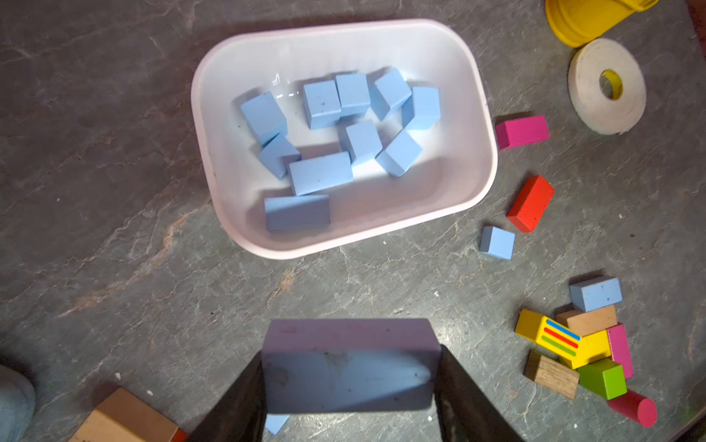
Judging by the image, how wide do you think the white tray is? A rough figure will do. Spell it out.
sixteen centimetres
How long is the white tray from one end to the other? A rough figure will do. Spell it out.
twenty-five centimetres
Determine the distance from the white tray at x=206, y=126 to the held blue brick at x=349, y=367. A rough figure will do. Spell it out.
eighteen centimetres
